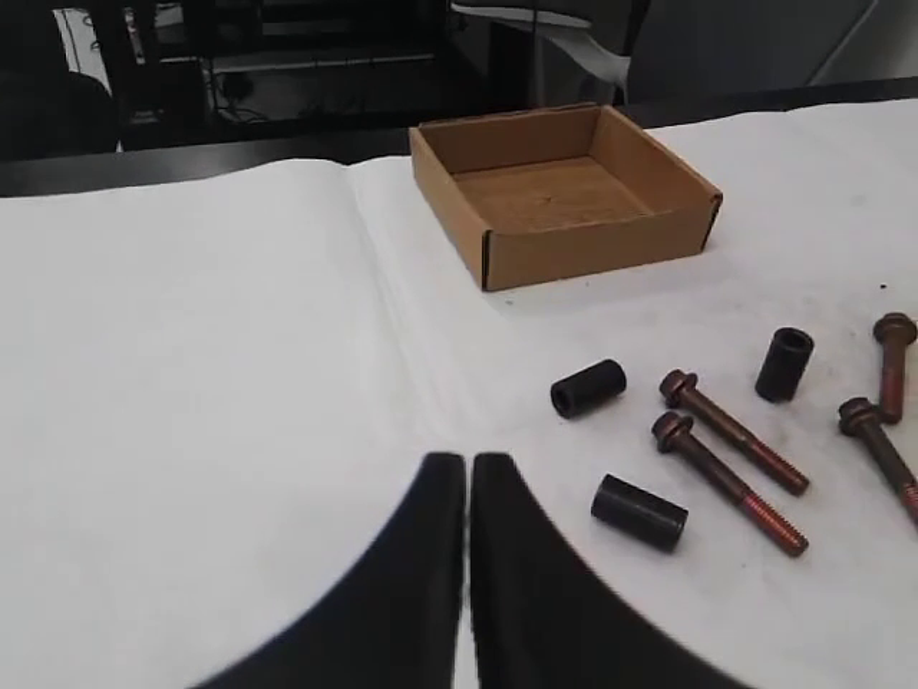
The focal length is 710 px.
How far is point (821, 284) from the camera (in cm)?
41.4
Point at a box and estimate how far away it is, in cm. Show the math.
Position in the image: (603, 241)
Opposite edges: (431, 210), (703, 177)
Apparent size = sqrt((703 - 431)^2 + (210 - 177)^2) = 274 px
True size ≈ 16.8 cm
Depth = focal length * true size / apparent size = 710 * 16.8 / 274 = 43.5 cm
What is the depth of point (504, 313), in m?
0.384
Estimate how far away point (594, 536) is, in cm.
27.1
